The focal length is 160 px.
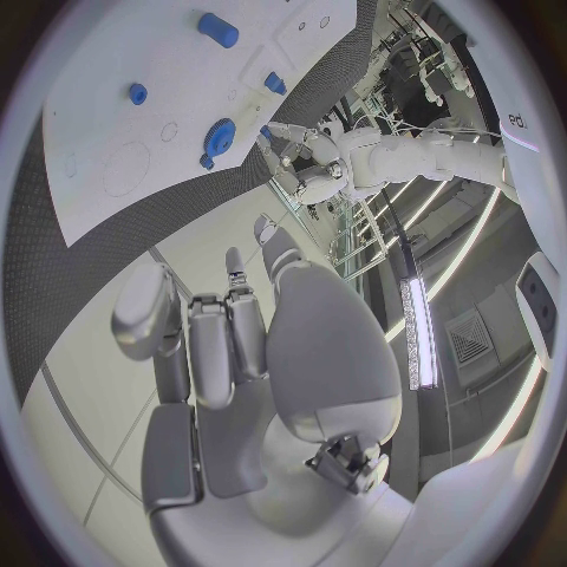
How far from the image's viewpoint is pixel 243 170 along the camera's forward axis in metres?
0.433

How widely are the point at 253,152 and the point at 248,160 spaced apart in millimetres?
24

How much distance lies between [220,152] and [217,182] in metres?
0.140

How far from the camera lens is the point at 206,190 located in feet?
1.108

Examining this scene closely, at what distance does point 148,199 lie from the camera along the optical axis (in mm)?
189

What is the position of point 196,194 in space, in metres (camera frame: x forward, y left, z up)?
(0.314, 0.185, 0.161)

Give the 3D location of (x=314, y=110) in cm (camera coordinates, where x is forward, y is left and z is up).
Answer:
(39.9, -12.0, 45.4)

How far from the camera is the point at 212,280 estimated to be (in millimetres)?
898

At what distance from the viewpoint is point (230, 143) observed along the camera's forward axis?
0.762 feet

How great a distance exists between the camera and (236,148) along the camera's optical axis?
29.7cm

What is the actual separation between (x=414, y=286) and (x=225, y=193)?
0.756 m

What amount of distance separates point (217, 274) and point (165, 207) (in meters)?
0.708

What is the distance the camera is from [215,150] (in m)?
0.221

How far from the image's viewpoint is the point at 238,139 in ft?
0.896

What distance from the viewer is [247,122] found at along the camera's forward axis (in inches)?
9.63

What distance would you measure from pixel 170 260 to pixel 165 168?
2.364 feet

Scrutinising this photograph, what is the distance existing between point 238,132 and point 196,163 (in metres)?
0.095

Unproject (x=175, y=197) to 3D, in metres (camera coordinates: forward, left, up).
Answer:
(0.253, 0.198, 0.131)
